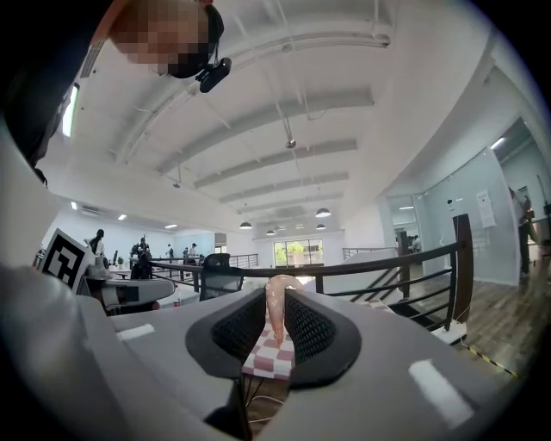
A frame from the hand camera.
Distance of the point at (287,234) from the lens, in meters? Reply in plain English. -> The point at (287,234) has a depth from the camera of 6.64 m.
depth from camera for the point at (184,244)
Use meters. Reply in plain English. -> Measured from the camera, the point at (184,244) is 5.41 m away.
By what amount is the point at (322,171) deeper than the point at (221,287), in meters? Reply in plain English. -> With the point at (221,287) set to zero depth, the point at (322,171) sits at 3.20 m.
please estimate depth for the point at (374,227)
Use meters. Reply in plain English. -> The picture puts the point at (374,227) at a depth of 3.23 m.
Give an estimate of the distance between the point at (166,143) and the point at (221,287). Use meters. Reply in plain English. -> The Euclidean distance from the point at (166,143) to the point at (221,287) measures 3.40 m.
How much distance separates the camera from the point at (166,143), in meters? Reply in plain English. -> From the viewpoint of this photo, the point at (166,143) is 2.22 m away.
Would the point at (310,133) be more than 4.9 m from the camera in this shot? -> Nope
